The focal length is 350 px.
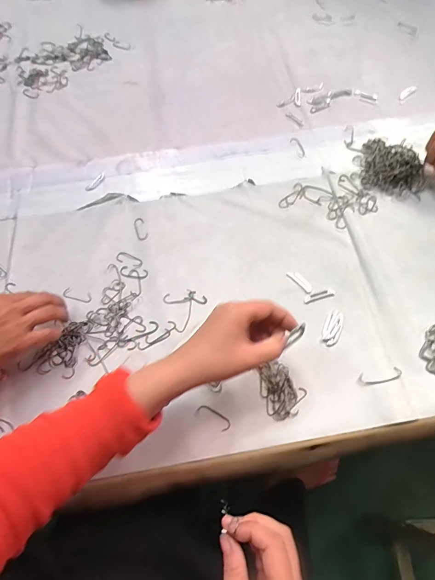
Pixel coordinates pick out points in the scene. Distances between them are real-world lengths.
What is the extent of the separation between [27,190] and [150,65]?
1.151ft

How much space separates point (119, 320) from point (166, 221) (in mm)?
170

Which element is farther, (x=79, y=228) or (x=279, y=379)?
(x=79, y=228)

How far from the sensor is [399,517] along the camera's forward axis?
983 millimetres

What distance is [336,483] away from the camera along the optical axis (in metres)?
0.99

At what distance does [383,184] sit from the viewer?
21.37 inches

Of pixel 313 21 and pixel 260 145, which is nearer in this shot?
pixel 260 145

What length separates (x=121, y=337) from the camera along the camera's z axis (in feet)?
1.52

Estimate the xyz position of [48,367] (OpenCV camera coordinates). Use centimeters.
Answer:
(-21.7, 10.0, 45.2)

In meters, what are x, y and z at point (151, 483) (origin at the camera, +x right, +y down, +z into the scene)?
(-0.073, 0.216, 0.392)

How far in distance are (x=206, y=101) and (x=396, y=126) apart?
33.4 cm

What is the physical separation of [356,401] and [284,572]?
19.8cm

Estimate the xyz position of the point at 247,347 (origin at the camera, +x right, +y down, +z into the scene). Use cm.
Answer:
(2.9, 5.5, 33.8)

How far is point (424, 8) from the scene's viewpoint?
2.426ft

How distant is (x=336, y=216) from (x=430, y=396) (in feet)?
0.89

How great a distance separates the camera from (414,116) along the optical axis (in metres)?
0.61

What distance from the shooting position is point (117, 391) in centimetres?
31.7

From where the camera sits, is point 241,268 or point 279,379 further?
point 241,268

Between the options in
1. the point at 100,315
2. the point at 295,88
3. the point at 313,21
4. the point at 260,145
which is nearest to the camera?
the point at 100,315

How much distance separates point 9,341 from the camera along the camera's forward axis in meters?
0.39

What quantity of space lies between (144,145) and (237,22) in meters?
0.40

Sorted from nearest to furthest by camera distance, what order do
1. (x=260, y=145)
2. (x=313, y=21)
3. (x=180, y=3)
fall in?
(x=260, y=145)
(x=313, y=21)
(x=180, y=3)

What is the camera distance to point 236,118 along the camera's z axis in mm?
634
